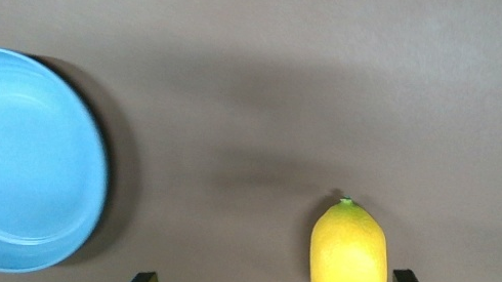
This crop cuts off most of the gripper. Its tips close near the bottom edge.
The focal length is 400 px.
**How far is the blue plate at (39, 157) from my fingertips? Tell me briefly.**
I estimate 29.3 centimeters.

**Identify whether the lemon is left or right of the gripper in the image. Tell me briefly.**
Right, judging by the image.

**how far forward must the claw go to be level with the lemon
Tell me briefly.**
11.3 centimeters along the approach axis.

